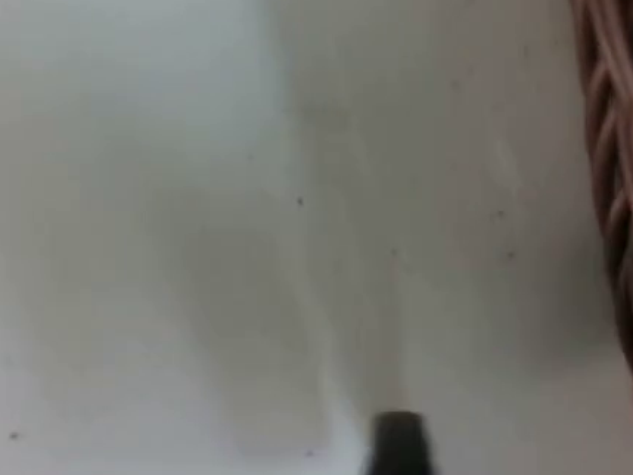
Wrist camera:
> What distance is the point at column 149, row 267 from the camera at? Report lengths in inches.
4.9 in
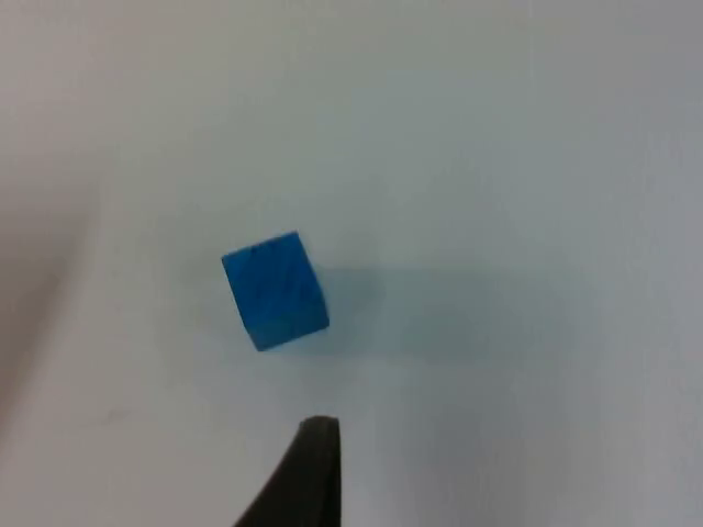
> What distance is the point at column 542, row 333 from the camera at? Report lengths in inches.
16.6 in
